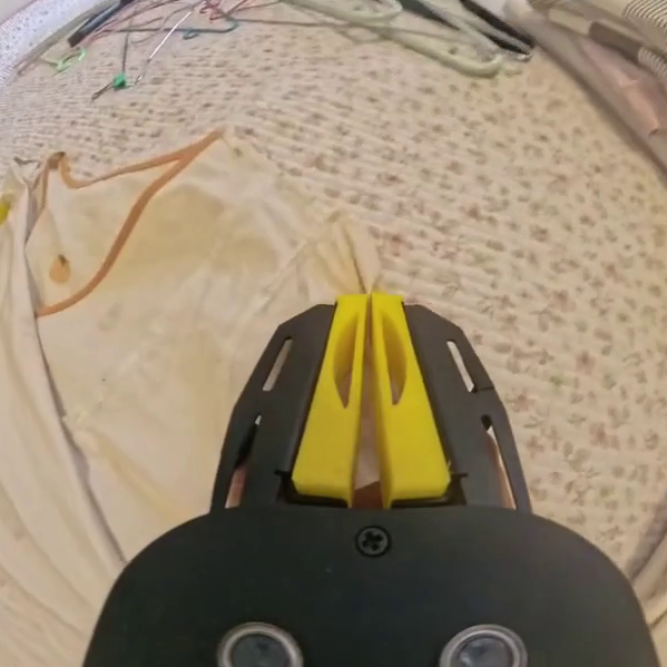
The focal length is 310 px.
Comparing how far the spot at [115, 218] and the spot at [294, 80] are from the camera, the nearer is the spot at [115, 218].
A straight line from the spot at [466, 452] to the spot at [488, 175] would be 22.2 centimetres long.
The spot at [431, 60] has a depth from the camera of 24.5 centimetres.
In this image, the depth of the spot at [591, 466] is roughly 14.2 centimetres.
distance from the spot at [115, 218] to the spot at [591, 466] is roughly 38.7 centimetres
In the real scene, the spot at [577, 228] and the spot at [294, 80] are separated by 29.6 centimetres, point to point.
